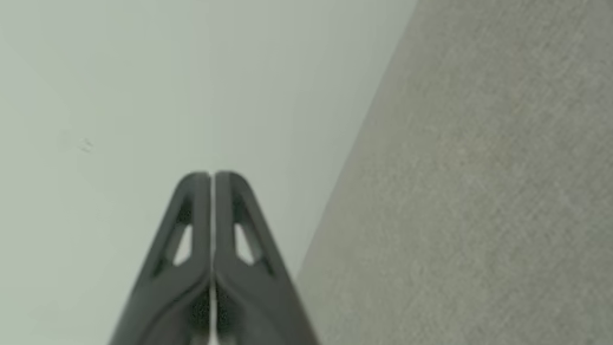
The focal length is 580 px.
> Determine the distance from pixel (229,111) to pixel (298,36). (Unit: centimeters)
About 11.8 centimeters, straight-line.
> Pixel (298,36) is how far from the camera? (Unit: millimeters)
I'd say 617 millimeters.
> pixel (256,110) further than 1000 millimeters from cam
No
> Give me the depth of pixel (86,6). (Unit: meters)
I'd estimate 0.568 meters.
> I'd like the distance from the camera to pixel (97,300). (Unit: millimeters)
Its depth is about 797 millimeters.
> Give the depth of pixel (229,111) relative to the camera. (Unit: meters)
It's about 0.663 meters away.
